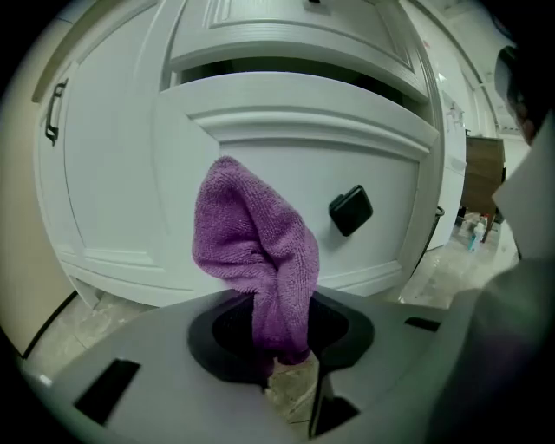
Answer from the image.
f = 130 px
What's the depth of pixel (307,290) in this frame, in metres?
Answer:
0.076 m, roughly.
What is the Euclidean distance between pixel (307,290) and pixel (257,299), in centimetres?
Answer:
Somewhere around 3.3 cm.
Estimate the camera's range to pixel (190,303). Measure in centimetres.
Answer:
Its depth is about 6.2 cm.
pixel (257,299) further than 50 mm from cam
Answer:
yes
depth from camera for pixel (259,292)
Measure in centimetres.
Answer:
Around 8.0 cm.
